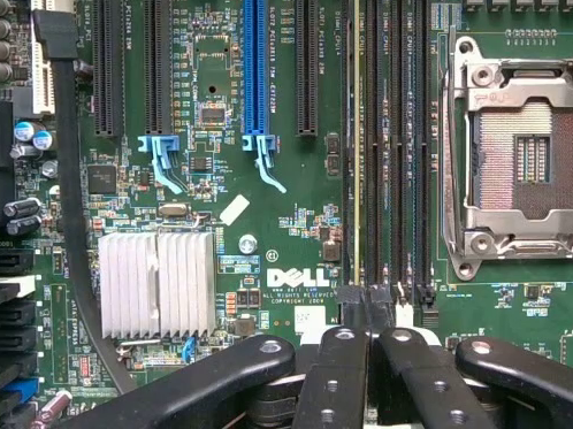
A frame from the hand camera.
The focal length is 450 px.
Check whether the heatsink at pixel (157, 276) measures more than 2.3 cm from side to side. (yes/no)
yes
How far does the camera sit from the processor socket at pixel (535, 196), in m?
0.195 m
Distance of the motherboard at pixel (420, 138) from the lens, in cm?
19.3 cm
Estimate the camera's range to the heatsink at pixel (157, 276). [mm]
187 mm
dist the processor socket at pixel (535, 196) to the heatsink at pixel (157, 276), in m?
0.164 m
